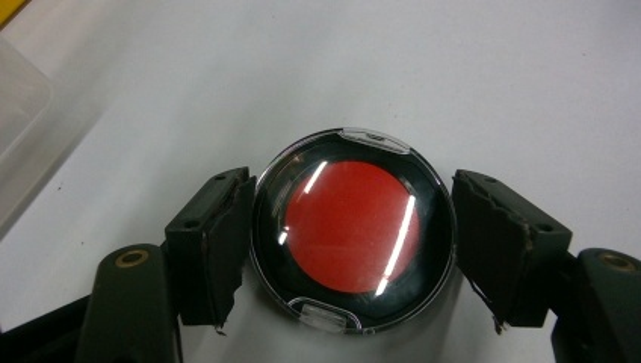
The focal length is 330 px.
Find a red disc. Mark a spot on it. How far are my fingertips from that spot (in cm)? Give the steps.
Where the fingertips would meet: pixel (348, 203), depth ≈ 11.4 cm
Red disc: pixel (349, 233), depth ≈ 8.7 cm
Ahead = object depth − fingertip depth = 8.7 − 11.4 = -2.7 cm
Right of the fingertips ≈ -0.2 cm
Down from the fingertips ≈ 0.6 cm
Straight-line distance = √(ahead² + right² + down²) = √((-2.7)² + (-0.2)² + 0.6²) = 2.8 cm
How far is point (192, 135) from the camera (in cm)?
11.7
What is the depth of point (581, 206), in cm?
10.7
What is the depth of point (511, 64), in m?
0.127
